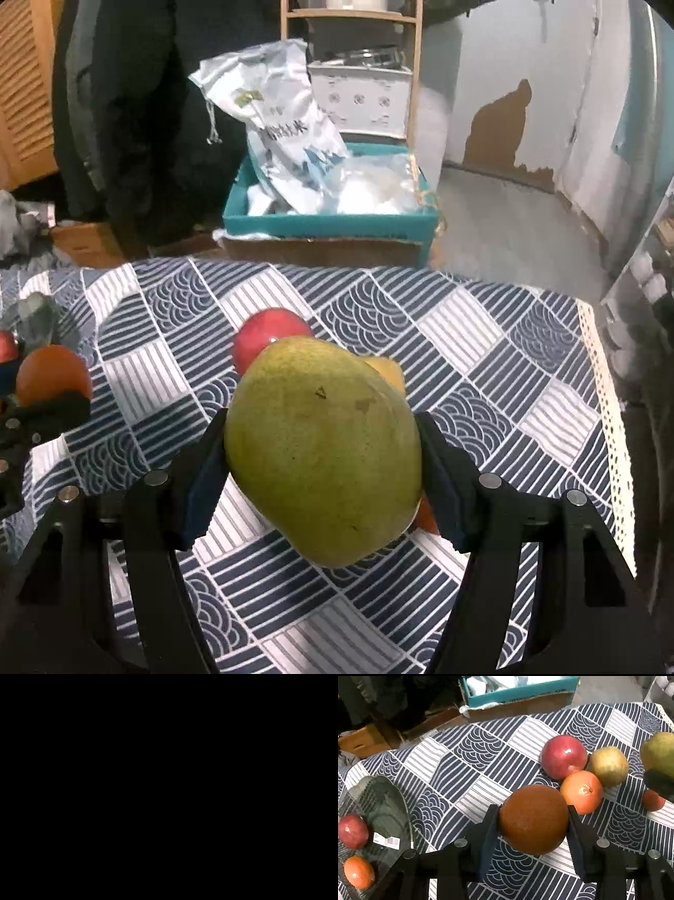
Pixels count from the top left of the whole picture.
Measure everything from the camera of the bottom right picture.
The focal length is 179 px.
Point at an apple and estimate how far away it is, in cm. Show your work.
Position in the image: (563, 757)
Edge pixels: (542, 767), (583, 745)
Size in pixels = √((583 − 542)² + (767 − 745)²) = 47 px
Actual size ≈ 7.1 cm
Distance = focal length × actual size / size in pixels = 179 × 7.1 / 47 = 27.0 cm
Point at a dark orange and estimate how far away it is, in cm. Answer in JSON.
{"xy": [533, 819], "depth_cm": 9.5}
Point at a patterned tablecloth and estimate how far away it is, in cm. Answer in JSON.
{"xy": [462, 767], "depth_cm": 28.4}
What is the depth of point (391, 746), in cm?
67.6
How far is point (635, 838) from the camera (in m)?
0.242
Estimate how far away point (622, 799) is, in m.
0.288
